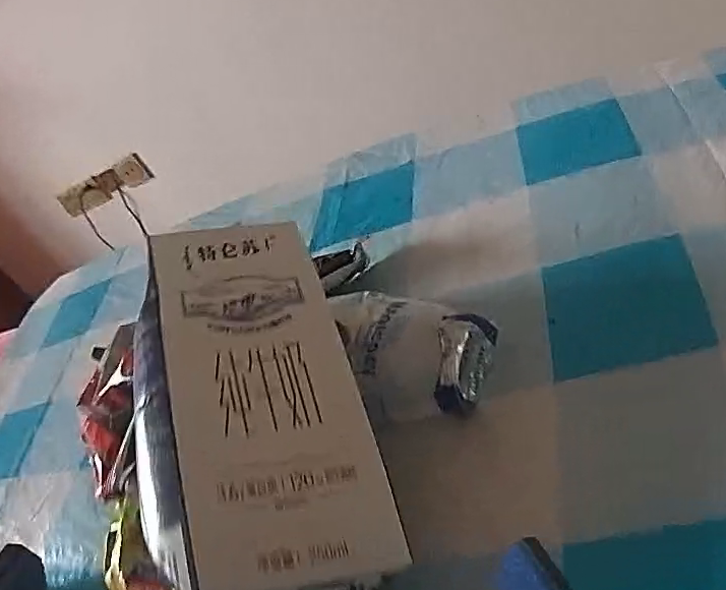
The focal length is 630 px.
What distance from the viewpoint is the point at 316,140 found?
57.82 inches

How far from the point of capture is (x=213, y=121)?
1.464 m

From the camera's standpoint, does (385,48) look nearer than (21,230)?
Yes

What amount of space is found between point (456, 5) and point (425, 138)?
0.990 metres

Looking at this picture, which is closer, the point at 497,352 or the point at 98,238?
the point at 497,352

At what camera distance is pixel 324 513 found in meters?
0.141

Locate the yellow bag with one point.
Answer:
(141, 574)

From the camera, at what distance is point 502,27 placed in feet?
3.924

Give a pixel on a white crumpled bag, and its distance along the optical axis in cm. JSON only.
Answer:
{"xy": [406, 350], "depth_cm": 20.1}

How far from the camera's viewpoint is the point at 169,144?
152.2cm

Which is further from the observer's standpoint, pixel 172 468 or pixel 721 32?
pixel 721 32

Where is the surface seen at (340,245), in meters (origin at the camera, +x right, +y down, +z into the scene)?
(-0.011, -0.024, 0.304)

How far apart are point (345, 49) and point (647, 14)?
64.8cm

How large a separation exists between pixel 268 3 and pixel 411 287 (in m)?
1.176

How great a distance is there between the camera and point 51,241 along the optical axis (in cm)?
182.8

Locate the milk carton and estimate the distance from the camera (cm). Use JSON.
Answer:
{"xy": [263, 421], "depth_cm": 15.7}

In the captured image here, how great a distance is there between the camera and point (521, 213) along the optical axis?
260 millimetres

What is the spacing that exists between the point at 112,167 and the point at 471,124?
148.7cm

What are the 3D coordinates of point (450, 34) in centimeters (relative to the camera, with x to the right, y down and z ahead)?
(19.4, -54.8, 122.7)

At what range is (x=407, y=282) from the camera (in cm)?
26.2
